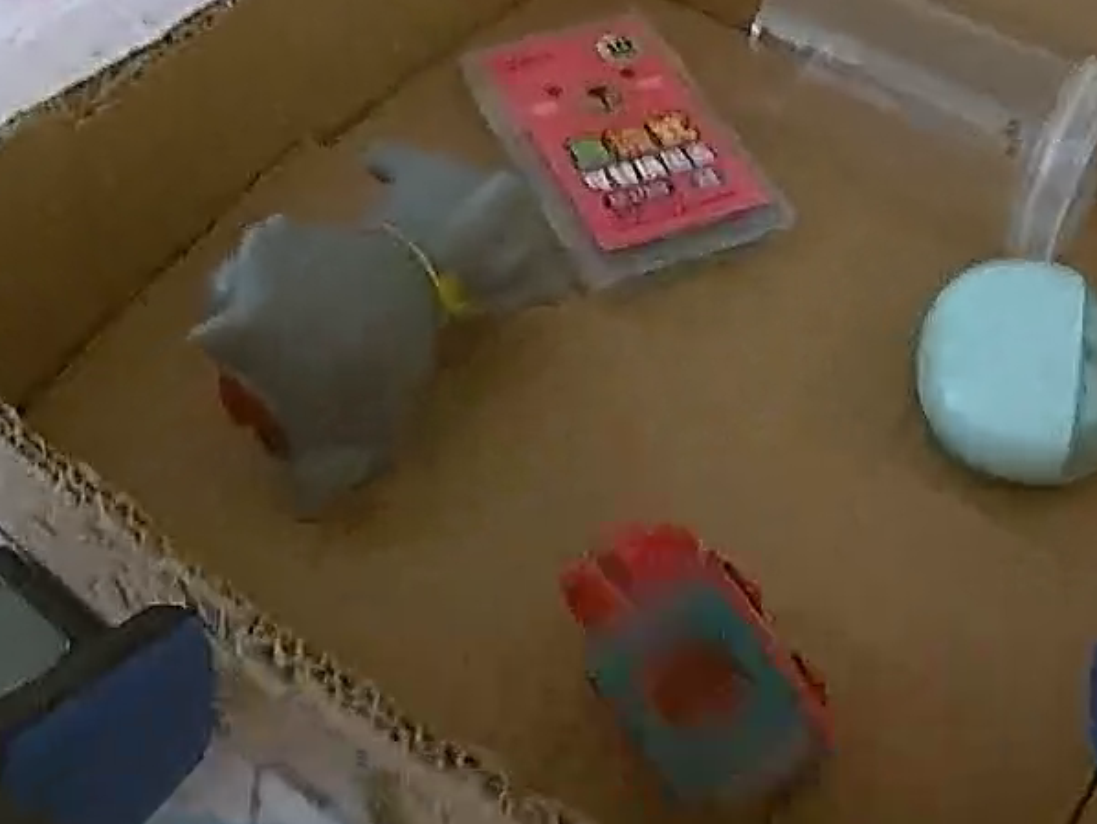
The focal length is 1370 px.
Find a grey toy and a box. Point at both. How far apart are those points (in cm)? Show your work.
Grey toy: pixel (320, 333), depth ~ 25.3 cm
Box: pixel (402, 639), depth ~ 26.4 cm
Difference in the image plane ~ 6.2 cm
Depth difference = 26.4 - 25.3 = 1.1 cm
Distance = sqrt(difference in the image plane**2 + depth difference**2) = sqrt(6.2**2 + 1.1**2) = 6.3 cm
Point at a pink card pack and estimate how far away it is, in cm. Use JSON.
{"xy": [635, 167], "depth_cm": 33.6}
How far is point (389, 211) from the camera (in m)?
0.279
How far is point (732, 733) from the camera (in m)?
0.217
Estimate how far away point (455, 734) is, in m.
0.251
